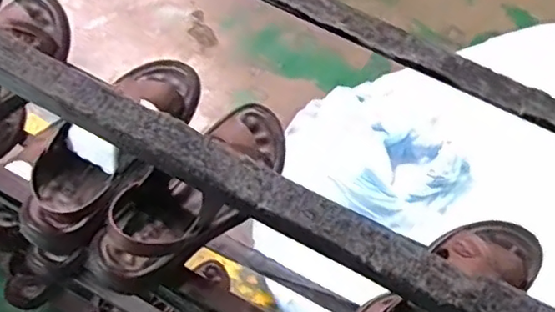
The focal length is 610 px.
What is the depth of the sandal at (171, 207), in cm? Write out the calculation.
Edges: (91, 270), (283, 129)
True span ≈ 27.2 cm
Apparent span = sqrt((283 - 91)^2 + (270 - 129)^2) = 238 px
Depth = focal length * true span / apparent span = 610 * 27.2 / 238 = 69.7 cm
